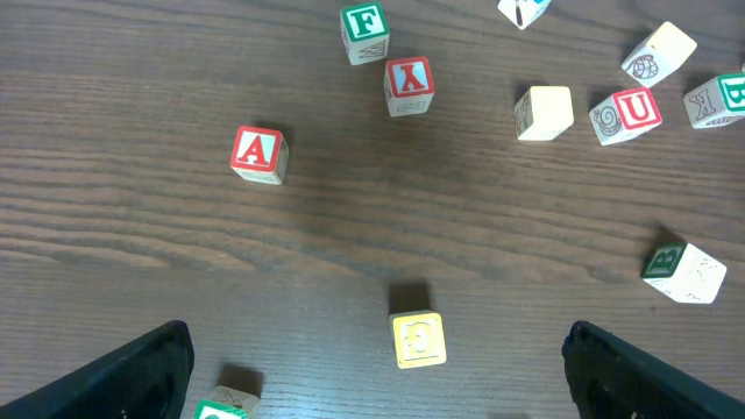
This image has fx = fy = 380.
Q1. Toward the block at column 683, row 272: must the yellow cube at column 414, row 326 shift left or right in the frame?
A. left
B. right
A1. B

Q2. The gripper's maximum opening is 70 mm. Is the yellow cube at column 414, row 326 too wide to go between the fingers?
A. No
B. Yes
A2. A

